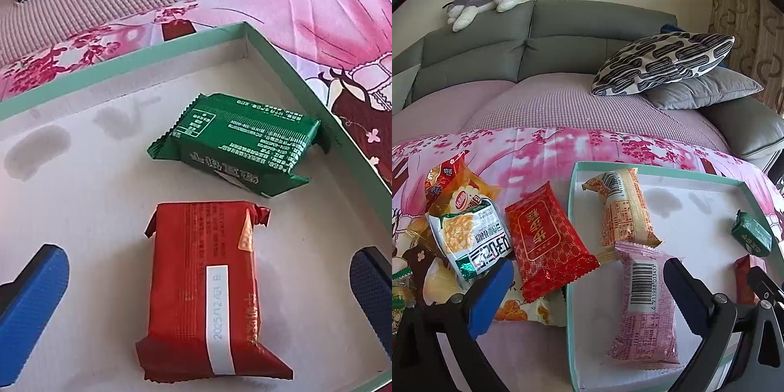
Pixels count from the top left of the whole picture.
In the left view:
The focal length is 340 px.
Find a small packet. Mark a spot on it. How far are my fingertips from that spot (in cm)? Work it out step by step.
Where the fingertips would meet: at (208, 242), depth ≈ 12.9 cm
Small packet: at (239, 145), depth ≈ 15.8 cm
Forward = object depth − fingertip depth = 15.8 − 12.9 = 2.9 cm
Right of the fingertips ≈ 1.4 cm
Down from the fingertips ≈ -3.8 cm
Total distance = √(forward² + right² + down²) = √(2.9² + 1.4² + (-3.8)²) = 5.0 cm
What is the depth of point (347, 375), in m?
0.104
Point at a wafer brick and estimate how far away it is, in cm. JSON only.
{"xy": [206, 283], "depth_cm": 11.8}
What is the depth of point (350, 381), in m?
0.102
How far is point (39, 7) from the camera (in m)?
0.394
